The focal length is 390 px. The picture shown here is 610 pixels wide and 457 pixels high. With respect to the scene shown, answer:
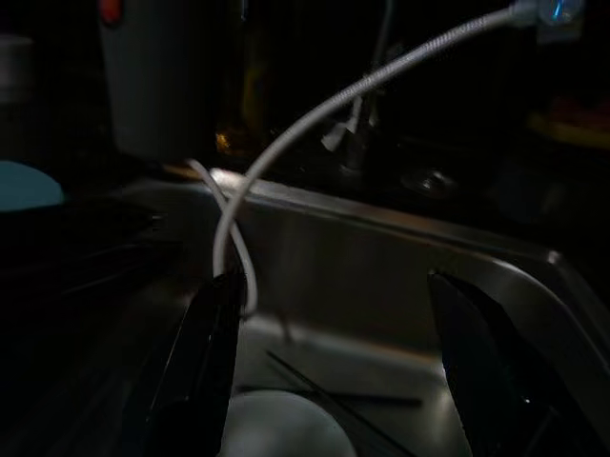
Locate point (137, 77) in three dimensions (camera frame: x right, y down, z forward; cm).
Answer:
(-17.0, -14.7, 39.4)

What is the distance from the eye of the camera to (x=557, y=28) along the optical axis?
0.29 m

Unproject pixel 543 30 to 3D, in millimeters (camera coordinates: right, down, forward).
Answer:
(183, -146, 295)

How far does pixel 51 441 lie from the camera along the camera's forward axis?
1.165ft

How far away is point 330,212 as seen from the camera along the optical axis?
1.452 ft

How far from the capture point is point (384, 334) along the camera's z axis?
0.49 m

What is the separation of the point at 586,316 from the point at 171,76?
0.47 m

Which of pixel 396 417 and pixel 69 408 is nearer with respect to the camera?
pixel 69 408

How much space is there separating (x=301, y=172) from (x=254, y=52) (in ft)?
0.48

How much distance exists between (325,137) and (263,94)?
0.09 meters

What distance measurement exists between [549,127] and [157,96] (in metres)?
0.41

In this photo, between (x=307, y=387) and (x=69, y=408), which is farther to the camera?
(x=307, y=387)

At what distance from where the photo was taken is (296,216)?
447mm

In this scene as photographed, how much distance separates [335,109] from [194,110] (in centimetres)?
17.7

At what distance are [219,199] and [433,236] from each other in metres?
0.25

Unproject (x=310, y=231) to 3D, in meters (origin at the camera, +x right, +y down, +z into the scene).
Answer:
(0.007, 0.012, 0.451)

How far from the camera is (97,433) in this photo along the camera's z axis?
37.8 centimetres

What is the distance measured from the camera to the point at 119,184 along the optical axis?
435 millimetres

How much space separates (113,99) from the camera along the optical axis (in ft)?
1.39

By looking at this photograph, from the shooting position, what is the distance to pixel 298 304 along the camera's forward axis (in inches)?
19.40
